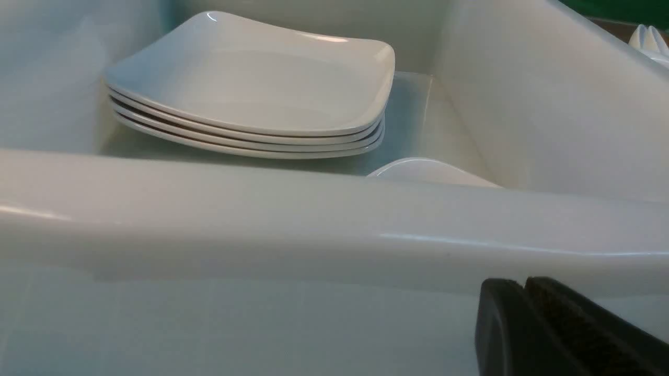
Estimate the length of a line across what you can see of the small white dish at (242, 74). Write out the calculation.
Physical span ≈ 23.2 cm
Edge pixels: (136, 54), (386, 100)
Apparent span = √((386 - 136)² + (100 - 54)²) = 254 px
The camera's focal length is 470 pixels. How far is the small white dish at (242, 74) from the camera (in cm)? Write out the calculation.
Distance from the camera = focal length × physical span / apparent span = 470 × 23.2 / 254 = 42.9 cm
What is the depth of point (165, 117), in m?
0.37
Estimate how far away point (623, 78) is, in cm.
28.2
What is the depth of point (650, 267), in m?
0.14
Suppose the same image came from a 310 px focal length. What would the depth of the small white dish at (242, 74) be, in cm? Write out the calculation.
Distance from the camera = focal length × physical span / apparent span = 310 × 23.2 / 254 = 28.3 cm
